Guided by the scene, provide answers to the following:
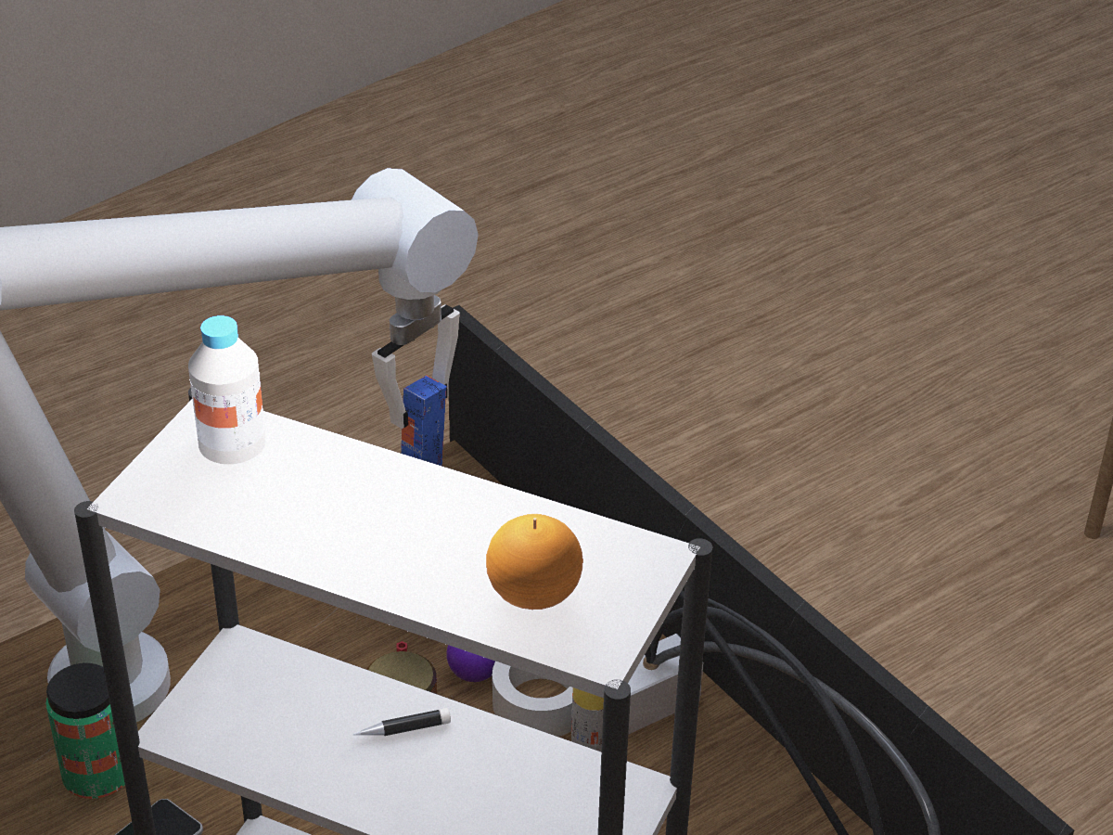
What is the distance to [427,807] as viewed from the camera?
5.950 ft

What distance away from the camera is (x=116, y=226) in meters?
1.993

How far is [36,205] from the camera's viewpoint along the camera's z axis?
4.239m

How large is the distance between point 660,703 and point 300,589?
2.539 ft

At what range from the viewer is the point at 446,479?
1719 millimetres

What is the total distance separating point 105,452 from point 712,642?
70.63 inches

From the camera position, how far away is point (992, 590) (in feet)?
11.314

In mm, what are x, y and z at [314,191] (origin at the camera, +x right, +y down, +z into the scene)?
(-538, -503, 4405)

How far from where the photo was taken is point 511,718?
2.285 m

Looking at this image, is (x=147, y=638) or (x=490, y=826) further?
(x=147, y=638)

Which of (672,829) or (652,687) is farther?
(652,687)

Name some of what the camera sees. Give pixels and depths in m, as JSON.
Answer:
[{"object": "bottle", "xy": [226, 394], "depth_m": 1.681}]

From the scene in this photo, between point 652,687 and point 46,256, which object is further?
point 652,687

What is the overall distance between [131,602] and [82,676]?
0.101 m

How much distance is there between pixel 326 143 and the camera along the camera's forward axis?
14.974 ft

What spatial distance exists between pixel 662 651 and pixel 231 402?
2.524 feet

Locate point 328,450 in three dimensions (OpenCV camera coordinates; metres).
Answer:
(-0.201, 0.029, 1.746)

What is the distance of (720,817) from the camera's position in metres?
2.205
